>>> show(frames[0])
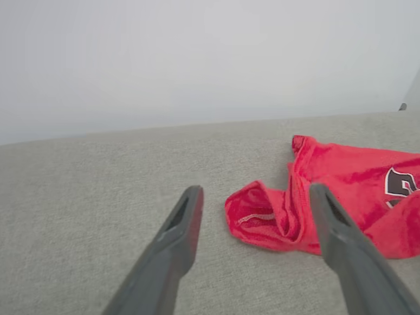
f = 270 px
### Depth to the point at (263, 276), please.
22.8cm

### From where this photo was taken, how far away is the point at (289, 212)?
22.5cm

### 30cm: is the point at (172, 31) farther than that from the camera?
yes

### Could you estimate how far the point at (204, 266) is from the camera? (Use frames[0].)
24.0cm

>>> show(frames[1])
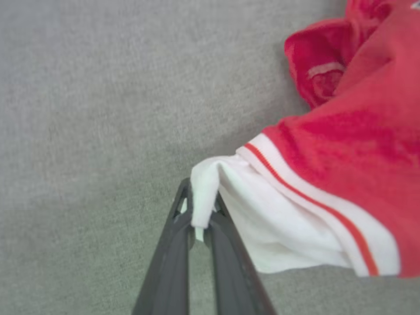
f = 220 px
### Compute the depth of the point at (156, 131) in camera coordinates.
14.9cm

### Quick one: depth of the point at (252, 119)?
14.9cm

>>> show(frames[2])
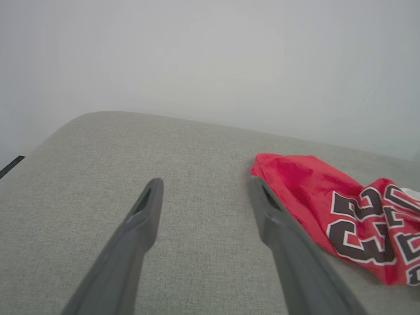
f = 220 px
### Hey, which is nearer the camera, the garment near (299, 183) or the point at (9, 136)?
the garment near (299, 183)

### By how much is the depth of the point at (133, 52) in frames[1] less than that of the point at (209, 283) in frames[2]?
4.7cm

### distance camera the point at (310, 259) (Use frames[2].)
6.2cm

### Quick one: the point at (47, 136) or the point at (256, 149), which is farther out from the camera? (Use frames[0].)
the point at (47, 136)

